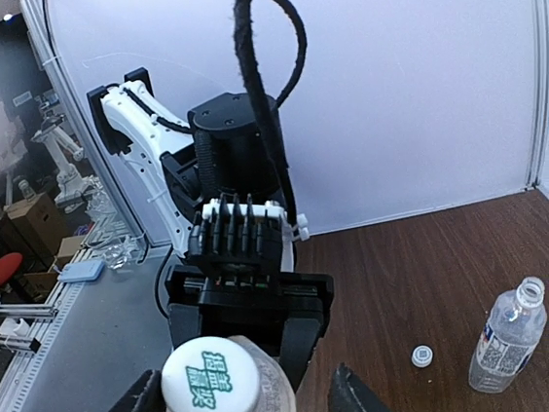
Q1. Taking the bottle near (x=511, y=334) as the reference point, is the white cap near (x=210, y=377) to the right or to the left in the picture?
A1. left

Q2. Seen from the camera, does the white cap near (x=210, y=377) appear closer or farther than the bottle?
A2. closer

